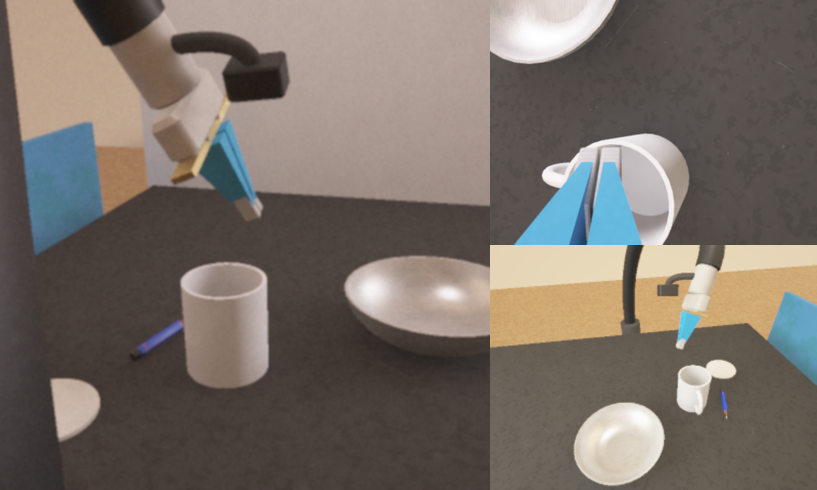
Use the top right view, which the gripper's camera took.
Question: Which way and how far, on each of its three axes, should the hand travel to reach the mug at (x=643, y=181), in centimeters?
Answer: Right by 2.6 cm; down by 10.4 cm; forward by 13.1 cm.

